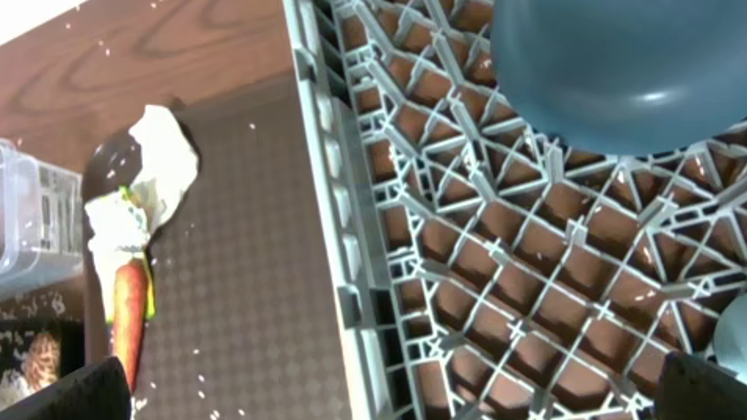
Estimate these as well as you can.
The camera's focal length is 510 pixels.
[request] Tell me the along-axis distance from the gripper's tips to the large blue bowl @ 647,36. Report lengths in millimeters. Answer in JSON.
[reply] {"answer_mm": 248}
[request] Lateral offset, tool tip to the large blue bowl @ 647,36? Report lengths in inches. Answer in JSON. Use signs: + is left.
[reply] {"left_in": -5.8}
